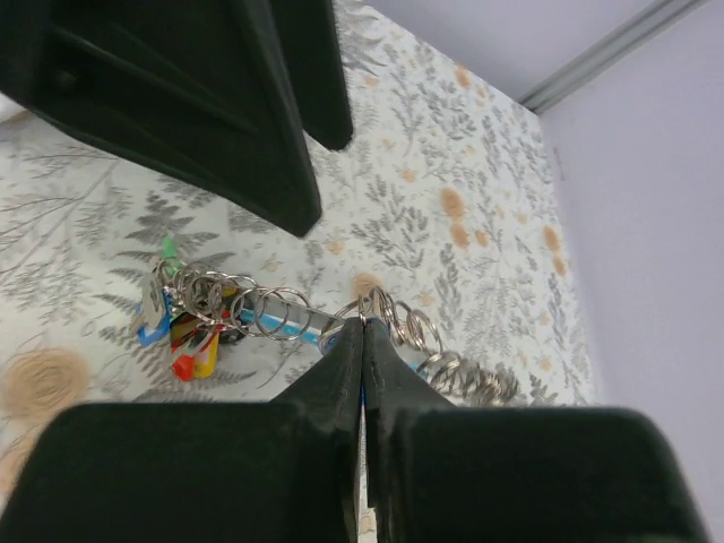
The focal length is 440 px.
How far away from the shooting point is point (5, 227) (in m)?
0.246

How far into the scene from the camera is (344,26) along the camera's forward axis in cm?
48.9

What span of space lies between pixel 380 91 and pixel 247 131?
0.415 metres

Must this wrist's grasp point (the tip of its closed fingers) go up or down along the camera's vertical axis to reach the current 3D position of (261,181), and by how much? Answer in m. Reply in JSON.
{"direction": "up", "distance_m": 0.045}

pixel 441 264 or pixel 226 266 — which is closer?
pixel 226 266

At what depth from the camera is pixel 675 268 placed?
541 mm

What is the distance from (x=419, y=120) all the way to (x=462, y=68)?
0.551ft

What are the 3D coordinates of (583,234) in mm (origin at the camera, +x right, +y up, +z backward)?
(320, 62, -650)

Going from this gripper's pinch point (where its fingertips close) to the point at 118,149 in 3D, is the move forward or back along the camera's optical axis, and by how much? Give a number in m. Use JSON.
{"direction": "back", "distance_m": 0.032}

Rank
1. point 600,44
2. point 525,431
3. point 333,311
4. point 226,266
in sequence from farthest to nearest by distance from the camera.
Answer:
point 600,44 → point 333,311 → point 226,266 → point 525,431

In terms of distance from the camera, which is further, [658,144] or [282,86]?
[658,144]

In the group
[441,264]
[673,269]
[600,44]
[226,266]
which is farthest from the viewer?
[600,44]

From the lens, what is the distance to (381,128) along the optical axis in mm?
471

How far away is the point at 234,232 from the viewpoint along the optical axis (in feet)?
1.083

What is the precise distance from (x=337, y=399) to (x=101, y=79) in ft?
0.323

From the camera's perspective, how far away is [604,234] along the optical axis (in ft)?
2.046

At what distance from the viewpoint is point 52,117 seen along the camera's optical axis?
10.8cm

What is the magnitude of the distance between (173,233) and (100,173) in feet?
0.191

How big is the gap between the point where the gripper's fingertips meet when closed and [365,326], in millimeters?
14

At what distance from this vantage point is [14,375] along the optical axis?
22.8cm

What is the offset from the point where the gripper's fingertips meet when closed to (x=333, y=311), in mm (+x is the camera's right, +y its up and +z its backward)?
(-26, -10, -212)

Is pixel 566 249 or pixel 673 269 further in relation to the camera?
pixel 566 249

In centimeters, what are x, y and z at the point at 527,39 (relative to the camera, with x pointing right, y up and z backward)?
(23.6, 34.7, -64.0)

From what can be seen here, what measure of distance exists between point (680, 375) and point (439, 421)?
618 mm

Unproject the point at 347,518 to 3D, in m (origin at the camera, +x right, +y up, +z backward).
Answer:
(-0.003, -0.039, -0.072)

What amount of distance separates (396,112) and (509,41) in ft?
0.917

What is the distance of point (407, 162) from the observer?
1.574ft
